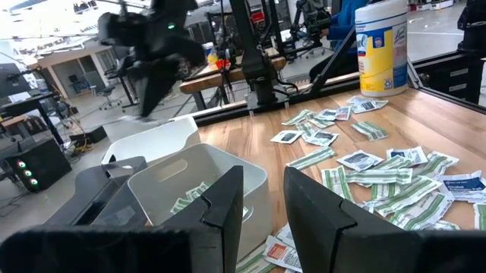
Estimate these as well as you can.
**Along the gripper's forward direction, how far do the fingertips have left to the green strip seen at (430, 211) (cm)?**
14.0 cm

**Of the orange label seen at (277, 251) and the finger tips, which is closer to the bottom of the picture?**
the orange label seen at (277, 251)

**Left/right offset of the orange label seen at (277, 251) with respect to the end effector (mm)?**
28 mm to the right

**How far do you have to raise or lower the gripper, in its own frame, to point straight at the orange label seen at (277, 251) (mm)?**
167 mm down

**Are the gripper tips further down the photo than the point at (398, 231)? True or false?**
false

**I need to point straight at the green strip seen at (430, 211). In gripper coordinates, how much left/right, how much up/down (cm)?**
20.4 cm to the right, 11.8 cm down

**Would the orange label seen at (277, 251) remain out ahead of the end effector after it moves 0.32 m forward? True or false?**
false

